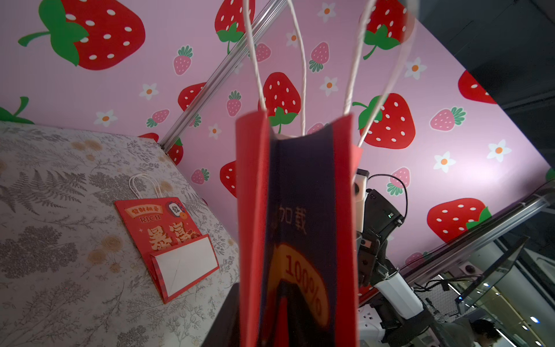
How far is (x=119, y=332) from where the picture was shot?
1.091ft

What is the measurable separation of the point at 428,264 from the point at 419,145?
365 millimetres

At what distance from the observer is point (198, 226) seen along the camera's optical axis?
0.654 metres

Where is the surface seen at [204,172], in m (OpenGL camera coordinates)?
(-0.285, 0.029, -0.833)

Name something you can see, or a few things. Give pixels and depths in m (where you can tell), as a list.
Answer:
- flat bag (162, 228): 0.533 m
- side gusset (299, 195)

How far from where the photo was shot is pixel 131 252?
437 millimetres

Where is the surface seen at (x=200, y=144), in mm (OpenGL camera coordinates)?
(-300, 142, -828)

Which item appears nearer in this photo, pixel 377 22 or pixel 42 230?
pixel 42 230

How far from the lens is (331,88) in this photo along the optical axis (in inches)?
26.57

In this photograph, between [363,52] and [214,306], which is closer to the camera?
[214,306]

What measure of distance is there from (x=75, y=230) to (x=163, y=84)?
0.459m

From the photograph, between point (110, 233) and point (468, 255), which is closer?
point (110, 233)

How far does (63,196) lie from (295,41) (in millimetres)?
777

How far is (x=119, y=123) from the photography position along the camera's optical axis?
623 mm

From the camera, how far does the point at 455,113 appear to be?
0.587 metres

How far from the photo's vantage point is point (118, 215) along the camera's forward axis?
1.537ft

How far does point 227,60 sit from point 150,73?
11.19 inches

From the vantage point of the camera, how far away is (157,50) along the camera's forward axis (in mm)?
535
